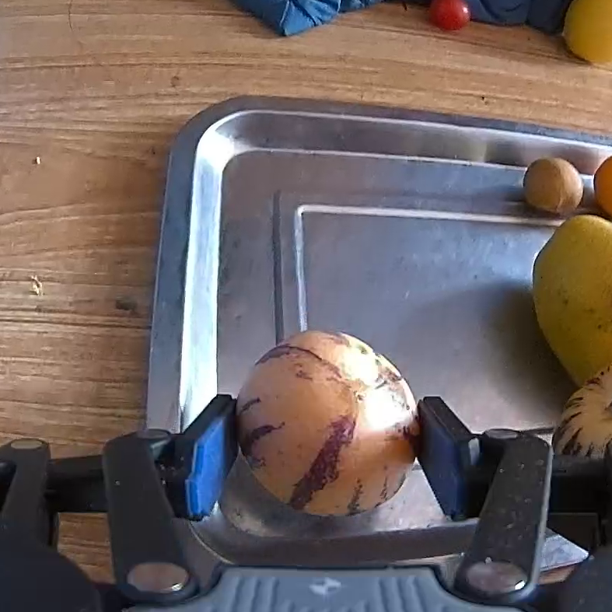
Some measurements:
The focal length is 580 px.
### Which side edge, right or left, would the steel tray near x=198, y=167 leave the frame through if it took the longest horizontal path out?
Right

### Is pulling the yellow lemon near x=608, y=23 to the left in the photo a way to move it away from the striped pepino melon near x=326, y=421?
No

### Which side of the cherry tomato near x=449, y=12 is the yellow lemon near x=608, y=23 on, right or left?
Right

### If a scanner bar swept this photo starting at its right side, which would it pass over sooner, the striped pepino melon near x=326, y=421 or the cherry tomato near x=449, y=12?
The cherry tomato

